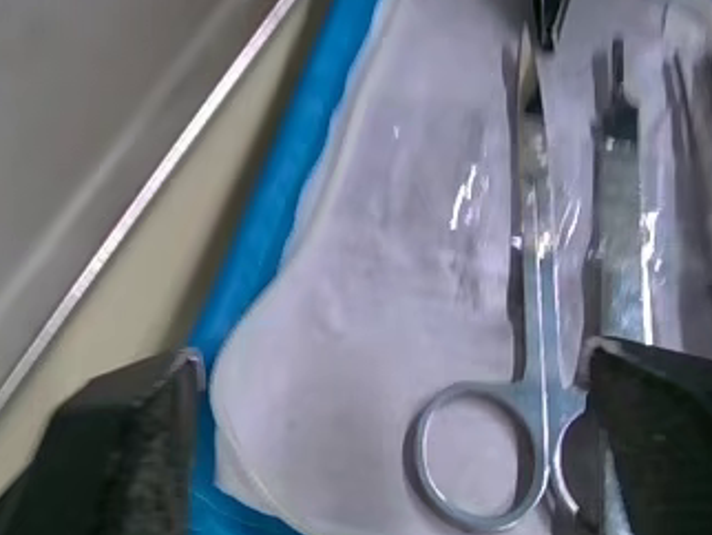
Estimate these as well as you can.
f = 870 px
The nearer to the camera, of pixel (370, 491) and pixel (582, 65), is pixel (370, 491).
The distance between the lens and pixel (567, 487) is 0.14 m.
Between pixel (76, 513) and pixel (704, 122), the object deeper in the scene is pixel (704, 122).
